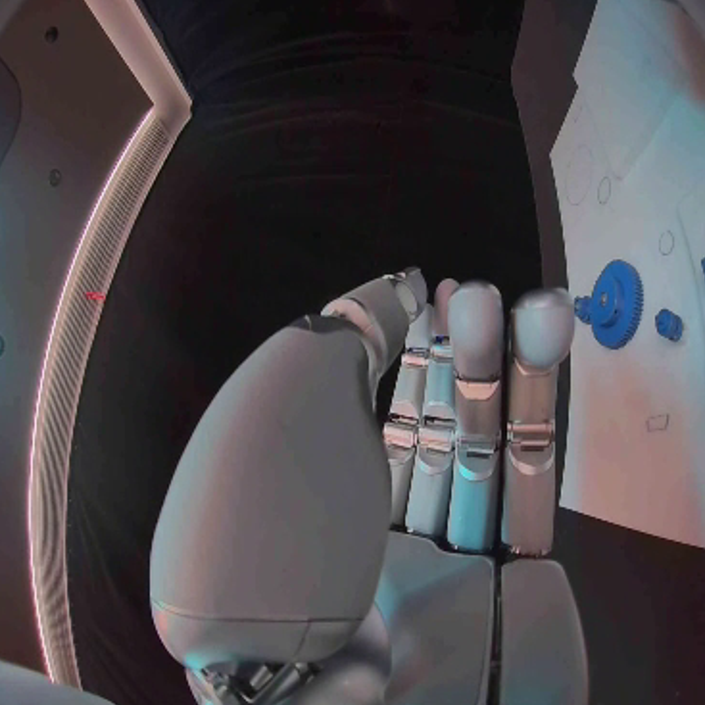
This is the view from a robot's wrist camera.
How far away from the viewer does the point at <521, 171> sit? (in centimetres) 62.9 cm.
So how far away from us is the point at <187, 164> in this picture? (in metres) 1.103 m.
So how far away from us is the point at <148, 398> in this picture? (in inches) 31.9 in.
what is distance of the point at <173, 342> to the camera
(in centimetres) 82.7 cm.
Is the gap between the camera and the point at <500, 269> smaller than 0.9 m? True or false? True.
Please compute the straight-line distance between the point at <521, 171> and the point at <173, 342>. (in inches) 48.8 in.
